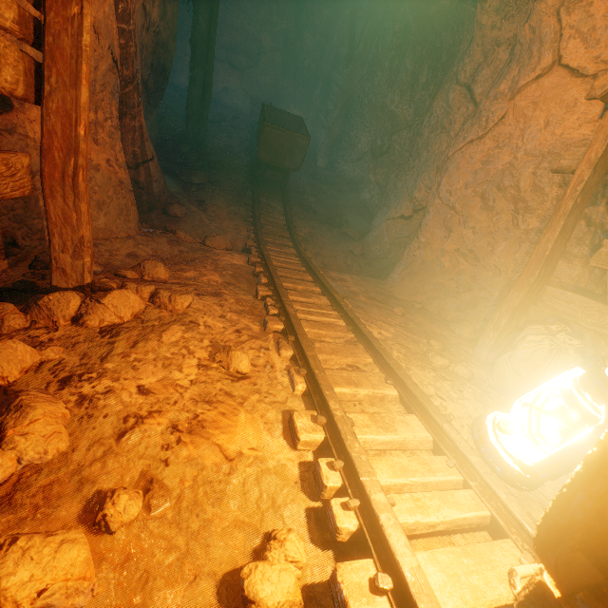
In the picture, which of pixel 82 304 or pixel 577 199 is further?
pixel 577 199

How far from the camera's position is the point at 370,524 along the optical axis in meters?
1.25

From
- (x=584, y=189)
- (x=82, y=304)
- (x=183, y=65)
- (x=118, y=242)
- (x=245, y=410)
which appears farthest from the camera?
(x=183, y=65)

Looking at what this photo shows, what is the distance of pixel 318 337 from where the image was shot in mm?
2902

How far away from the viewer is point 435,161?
5.50 meters

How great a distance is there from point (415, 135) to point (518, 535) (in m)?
7.17

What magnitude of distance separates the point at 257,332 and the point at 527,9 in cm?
564

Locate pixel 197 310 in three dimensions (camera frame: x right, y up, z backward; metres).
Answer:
(-0.89, -0.05, -2.54)

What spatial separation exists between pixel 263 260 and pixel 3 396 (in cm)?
330

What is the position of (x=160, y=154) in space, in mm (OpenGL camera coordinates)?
(-3349, 3482, -7074)

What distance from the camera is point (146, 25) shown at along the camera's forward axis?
4410 millimetres

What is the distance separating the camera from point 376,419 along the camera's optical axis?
1.90 meters

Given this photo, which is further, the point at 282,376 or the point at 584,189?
the point at 584,189

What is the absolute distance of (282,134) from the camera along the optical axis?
20.8 feet

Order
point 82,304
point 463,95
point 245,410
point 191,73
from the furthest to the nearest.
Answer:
point 191,73 → point 463,95 → point 82,304 → point 245,410

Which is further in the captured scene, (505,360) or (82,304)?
(505,360)

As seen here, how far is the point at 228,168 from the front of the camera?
24.2 feet

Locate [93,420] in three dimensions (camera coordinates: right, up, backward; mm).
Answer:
(-1015, -561, -1466)

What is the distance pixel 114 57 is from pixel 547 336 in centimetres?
538

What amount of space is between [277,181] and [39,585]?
8106mm

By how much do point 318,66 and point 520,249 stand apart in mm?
11346

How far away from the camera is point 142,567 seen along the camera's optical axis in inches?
42.4

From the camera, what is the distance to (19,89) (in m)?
1.69
